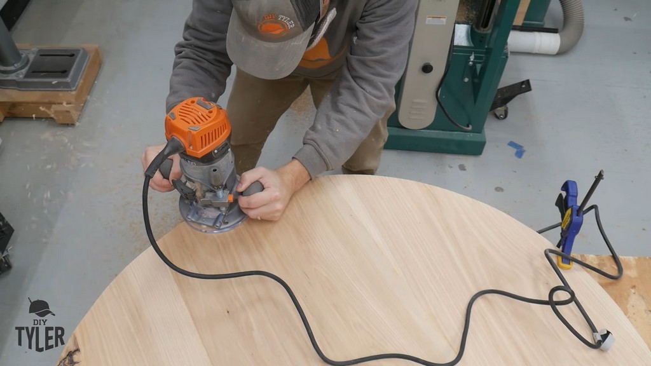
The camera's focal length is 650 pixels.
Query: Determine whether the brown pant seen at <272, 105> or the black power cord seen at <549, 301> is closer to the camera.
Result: The black power cord
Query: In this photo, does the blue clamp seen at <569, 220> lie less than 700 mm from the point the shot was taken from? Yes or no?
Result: No
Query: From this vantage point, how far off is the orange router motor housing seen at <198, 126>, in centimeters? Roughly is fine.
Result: 109 cm
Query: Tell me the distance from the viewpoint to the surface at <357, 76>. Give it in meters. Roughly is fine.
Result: 1.32 m
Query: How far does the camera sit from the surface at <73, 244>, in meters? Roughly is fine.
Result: 2.00 m
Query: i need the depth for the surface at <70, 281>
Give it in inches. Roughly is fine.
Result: 75 in
